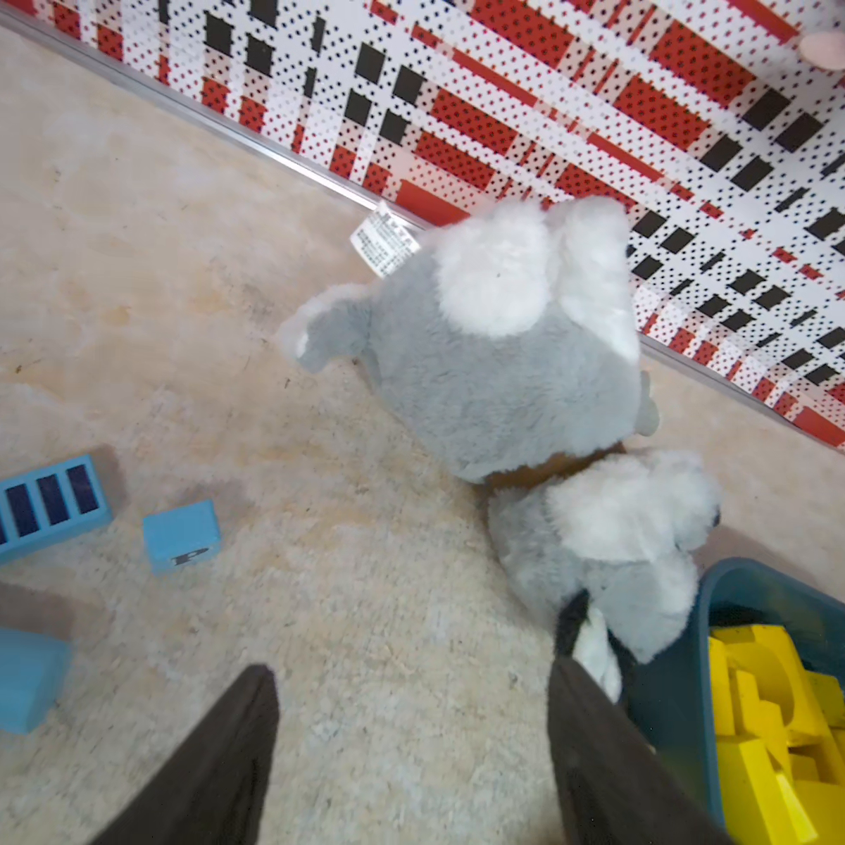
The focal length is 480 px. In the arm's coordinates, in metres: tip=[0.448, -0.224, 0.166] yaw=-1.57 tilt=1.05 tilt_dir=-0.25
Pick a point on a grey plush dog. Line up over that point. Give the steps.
Grey plush dog: pixel (494, 336)
Spot straight below the gripper: (281, 704)
Error right in the picture ~ 0.065 m
Error up in the picture ~ 0.142 m
Picture right, in the arm's axes = (cos(yaw), sin(yaw)) = (cos(-1.57), sin(-1.57)) = (0.001, -1.000)
Picture up, in the arm's axes = (-sin(yaw), cos(yaw)) = (1.000, 0.001)
Move = error right * picture right + error up * picture up = 0.065 * (0.001, -1.000) + 0.142 * (1.000, 0.001) = (0.142, -0.065) m
Target = tip + move = (0.448, -0.224) + (0.142, -0.065) = (0.590, -0.289) m
Distance to move = sqrt(0.142**2 + (-0.065)**2) = 0.156 m
Lined up to begin with (within 0.02 m)? 0.156 >= 0.02, so no
